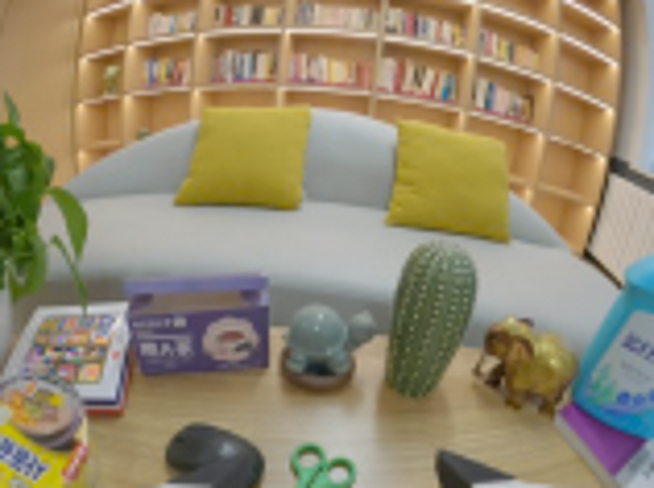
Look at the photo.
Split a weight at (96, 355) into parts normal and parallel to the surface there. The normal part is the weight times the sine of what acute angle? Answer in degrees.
Approx. 89 deg
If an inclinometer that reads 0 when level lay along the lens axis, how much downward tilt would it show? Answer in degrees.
Approx. 24 deg
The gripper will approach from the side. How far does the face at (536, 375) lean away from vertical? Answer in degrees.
Approx. 9 deg
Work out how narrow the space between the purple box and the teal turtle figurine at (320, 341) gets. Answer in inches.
Approx. 1 inch
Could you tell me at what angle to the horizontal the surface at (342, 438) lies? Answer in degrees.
Approx. 0 deg
